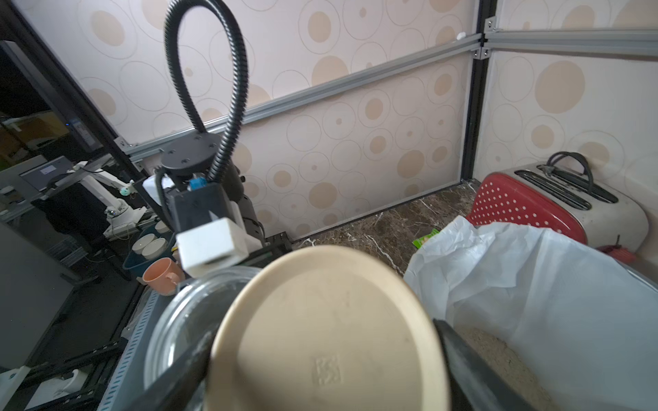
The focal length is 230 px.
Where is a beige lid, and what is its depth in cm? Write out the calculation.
Pixel: (327, 337)
Edge pixels: (219, 328), (434, 328)
Apparent span = 434 - 219 = 215 px
Physical span ≈ 6.9 cm
Depth = focal length * physical span / apparent span = 230 * 6.9 / 215 = 7.4 cm
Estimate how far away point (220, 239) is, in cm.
13.2
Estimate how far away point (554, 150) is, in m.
0.567
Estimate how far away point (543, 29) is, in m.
0.505
